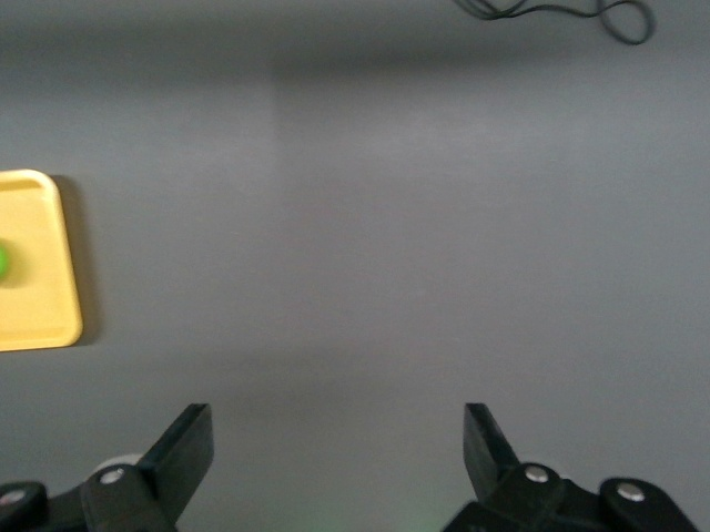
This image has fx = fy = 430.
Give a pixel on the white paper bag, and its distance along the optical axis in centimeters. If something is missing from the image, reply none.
none
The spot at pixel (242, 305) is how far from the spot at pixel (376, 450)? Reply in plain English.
Around 30.9 cm.
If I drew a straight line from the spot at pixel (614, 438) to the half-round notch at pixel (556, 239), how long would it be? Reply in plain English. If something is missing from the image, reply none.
none
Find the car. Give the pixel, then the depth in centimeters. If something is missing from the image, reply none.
none
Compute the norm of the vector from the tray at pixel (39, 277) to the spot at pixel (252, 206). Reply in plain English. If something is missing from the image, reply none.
Around 35.7 cm.
